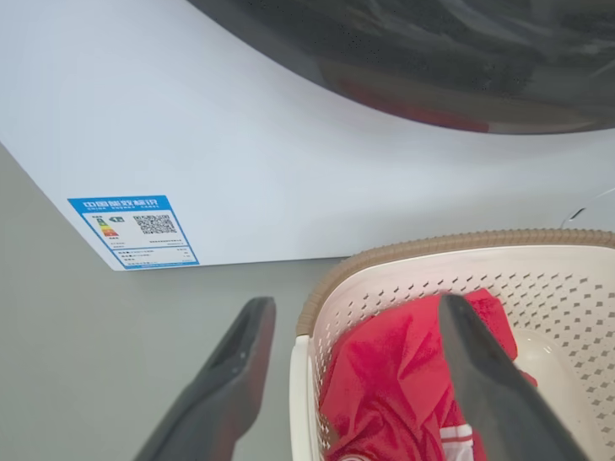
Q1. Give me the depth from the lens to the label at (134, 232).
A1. I'd estimate 34.8 centimeters.

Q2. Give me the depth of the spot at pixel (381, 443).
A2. I'd estimate 28.2 centimeters.

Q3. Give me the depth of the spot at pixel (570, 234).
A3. I'd estimate 27.9 centimeters.

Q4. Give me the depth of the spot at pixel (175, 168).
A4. I'd estimate 28.1 centimeters.

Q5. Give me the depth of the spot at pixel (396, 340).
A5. I'd estimate 30.6 centimeters.

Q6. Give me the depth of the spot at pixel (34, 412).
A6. I'd estimate 36.0 centimeters.

